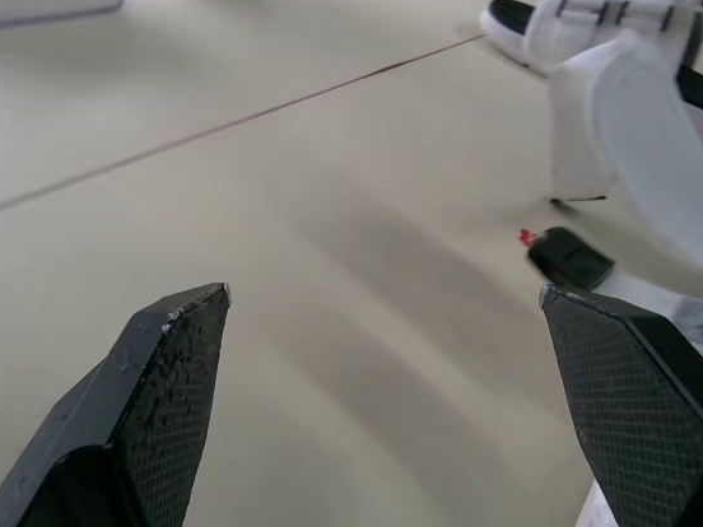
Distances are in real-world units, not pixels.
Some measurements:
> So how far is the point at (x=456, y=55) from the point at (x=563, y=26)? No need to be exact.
8 cm.
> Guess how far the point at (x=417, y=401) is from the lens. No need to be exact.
15 cm.
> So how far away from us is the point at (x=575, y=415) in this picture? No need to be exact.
9 cm.
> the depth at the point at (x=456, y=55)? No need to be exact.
35 cm.
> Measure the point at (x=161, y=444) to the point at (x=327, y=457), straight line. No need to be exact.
7 cm.
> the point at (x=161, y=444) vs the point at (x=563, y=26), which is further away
The point at (x=563, y=26).
